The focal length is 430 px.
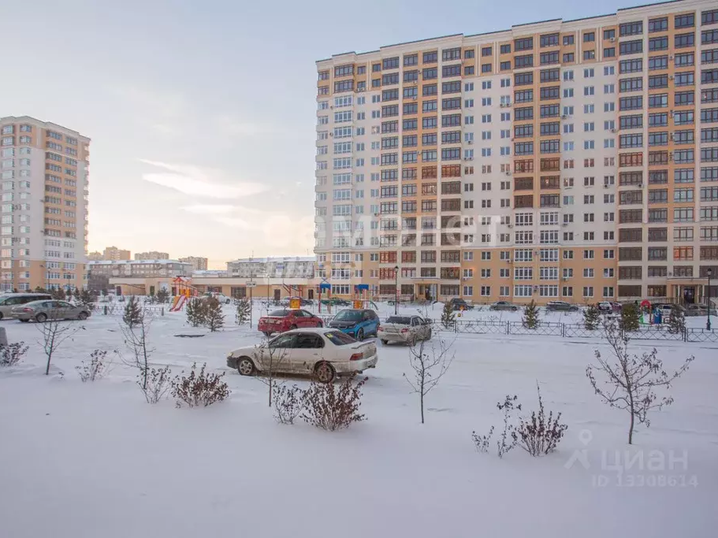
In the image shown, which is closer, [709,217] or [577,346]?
[577,346]

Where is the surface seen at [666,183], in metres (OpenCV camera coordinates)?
(42.25, -11.79, 57.17)

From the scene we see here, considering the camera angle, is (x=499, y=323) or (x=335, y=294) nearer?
(x=499, y=323)

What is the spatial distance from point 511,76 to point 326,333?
64.7 meters

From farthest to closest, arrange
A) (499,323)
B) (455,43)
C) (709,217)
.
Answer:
(455,43), (709,217), (499,323)

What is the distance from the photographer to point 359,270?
235ft

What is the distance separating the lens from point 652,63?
57118 mm

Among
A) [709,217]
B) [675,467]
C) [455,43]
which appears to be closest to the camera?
[675,467]

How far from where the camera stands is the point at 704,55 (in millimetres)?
55227

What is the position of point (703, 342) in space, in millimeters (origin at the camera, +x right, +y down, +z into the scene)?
(17887, 3807, 21538)

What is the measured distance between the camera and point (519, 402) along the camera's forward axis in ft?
31.4

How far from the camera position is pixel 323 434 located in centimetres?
712

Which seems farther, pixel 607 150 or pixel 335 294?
pixel 335 294

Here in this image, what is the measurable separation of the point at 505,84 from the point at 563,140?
40.5ft

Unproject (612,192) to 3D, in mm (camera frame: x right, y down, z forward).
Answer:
(36138, -10863, 59483)

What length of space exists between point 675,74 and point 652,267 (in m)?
26.3

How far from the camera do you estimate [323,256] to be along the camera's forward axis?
75.0 m

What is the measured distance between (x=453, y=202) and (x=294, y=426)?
62.4 m

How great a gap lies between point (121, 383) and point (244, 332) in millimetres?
14242

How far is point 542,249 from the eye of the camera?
6150 centimetres

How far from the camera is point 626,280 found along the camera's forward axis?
2263 inches

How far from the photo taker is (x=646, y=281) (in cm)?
5681

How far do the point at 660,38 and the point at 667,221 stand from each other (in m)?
25.0
